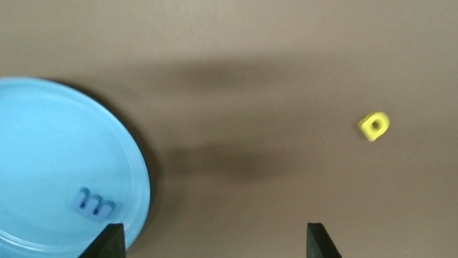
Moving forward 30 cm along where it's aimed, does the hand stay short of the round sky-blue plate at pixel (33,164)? Nope
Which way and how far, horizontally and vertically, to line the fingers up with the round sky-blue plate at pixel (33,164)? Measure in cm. left: 18.0, then up: 0.3
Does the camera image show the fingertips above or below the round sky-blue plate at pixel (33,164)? Below
